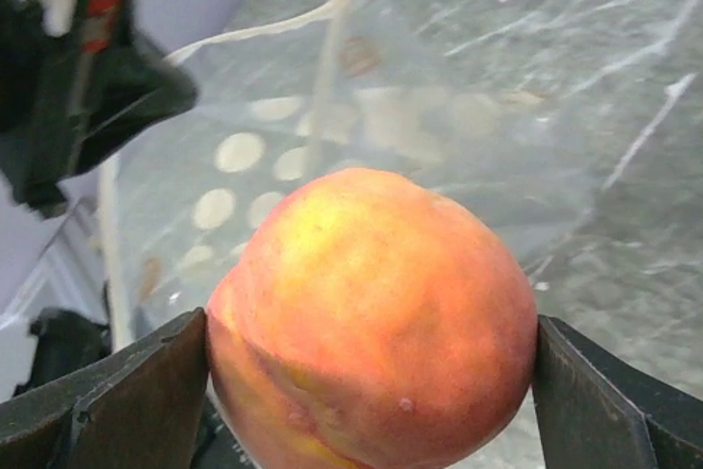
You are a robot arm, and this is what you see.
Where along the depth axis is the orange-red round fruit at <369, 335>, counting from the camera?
Roughly 4.6 inches from the viewpoint.

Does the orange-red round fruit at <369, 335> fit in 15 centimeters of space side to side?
yes

